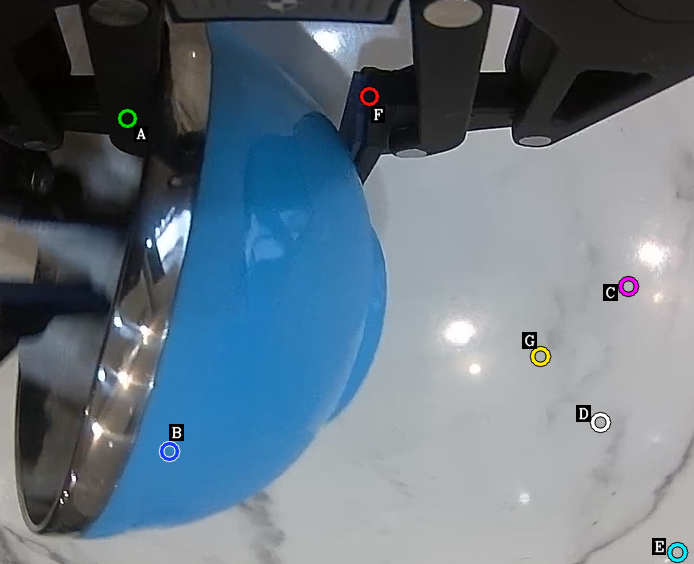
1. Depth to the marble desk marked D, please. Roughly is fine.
approximately 221 millimeters
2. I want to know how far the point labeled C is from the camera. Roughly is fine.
approximately 192 millimeters
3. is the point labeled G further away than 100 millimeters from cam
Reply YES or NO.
YES
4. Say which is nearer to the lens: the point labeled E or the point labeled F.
the point labeled F
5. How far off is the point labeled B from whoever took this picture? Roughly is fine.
approximately 86 millimeters
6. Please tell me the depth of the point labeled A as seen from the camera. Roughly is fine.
approximately 84 millimeters
